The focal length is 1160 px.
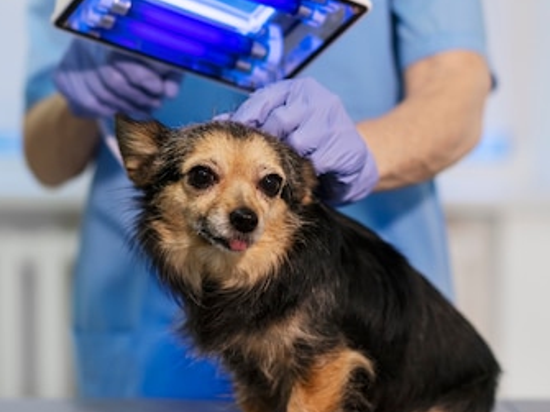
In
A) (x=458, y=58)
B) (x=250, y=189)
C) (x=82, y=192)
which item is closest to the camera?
(x=250, y=189)

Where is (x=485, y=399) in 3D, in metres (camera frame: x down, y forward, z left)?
(0.20, 1.21, -0.22)

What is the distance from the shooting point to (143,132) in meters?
1.11

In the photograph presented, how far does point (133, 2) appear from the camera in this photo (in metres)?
1.11

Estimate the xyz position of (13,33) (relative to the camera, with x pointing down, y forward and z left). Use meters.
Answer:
(-0.39, 2.61, 0.59)

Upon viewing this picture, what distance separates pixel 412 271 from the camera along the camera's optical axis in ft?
3.98

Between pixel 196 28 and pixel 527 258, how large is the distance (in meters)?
1.66

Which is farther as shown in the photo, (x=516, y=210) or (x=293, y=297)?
(x=516, y=210)

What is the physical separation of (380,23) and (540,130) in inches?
51.8

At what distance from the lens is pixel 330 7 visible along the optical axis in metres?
1.09

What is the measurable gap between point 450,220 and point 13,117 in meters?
1.03

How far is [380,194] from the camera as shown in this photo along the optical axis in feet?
4.89

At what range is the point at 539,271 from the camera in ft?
8.71

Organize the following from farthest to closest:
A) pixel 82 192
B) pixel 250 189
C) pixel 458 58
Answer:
pixel 82 192, pixel 458 58, pixel 250 189

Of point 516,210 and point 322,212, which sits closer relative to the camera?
point 322,212

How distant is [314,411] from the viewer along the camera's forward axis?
1.10m

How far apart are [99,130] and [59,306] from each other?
3.62 feet

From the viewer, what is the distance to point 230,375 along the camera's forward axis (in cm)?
118

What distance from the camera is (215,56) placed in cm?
123

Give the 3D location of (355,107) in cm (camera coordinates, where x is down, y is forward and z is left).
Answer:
(-13, 150, -10)

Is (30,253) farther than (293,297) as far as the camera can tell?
Yes

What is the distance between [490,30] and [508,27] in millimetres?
44

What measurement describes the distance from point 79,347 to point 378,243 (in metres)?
0.61
